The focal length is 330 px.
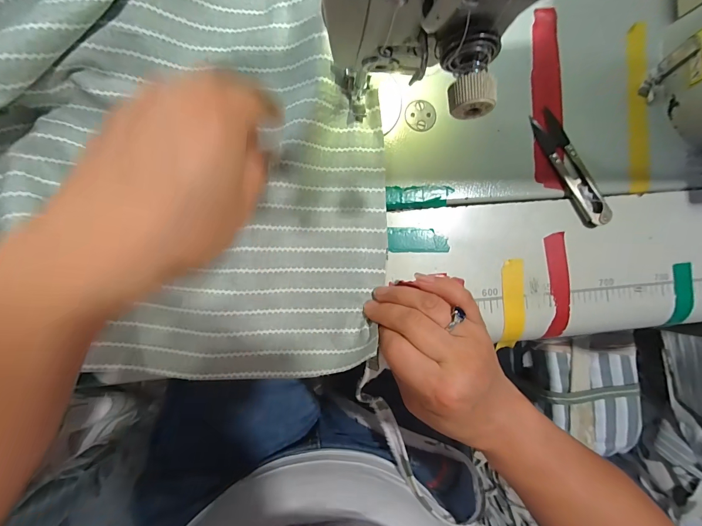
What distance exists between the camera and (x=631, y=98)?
0.273m

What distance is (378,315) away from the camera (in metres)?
0.235

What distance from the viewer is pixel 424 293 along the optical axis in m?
0.223

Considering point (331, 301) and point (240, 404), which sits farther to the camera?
point (240, 404)

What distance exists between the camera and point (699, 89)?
0.249 m

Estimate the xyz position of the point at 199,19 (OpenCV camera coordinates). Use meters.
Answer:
(-0.109, -0.177, 0.247)

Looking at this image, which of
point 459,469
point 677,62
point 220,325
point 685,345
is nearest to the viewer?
point 220,325

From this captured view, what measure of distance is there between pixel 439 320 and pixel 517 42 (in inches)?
9.32

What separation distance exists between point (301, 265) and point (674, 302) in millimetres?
309

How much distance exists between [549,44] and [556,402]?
0.579m

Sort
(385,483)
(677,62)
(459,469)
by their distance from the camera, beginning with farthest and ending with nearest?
(459,469) → (385,483) → (677,62)

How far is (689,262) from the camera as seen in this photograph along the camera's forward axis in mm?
274

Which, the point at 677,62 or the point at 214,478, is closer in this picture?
the point at 677,62

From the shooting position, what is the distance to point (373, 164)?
25.5 centimetres

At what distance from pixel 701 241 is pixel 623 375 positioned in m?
0.450

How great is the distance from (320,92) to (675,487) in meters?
0.925

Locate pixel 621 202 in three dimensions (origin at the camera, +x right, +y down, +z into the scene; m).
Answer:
(0.223, -0.050, 0.272)

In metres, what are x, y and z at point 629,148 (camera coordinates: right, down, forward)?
(0.232, -0.095, 0.275)

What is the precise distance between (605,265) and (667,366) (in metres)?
0.531

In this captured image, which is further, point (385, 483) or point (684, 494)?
point (684, 494)

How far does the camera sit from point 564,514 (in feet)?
0.781

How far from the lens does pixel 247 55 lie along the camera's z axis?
0.251 metres

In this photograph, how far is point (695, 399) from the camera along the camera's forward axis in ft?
1.859
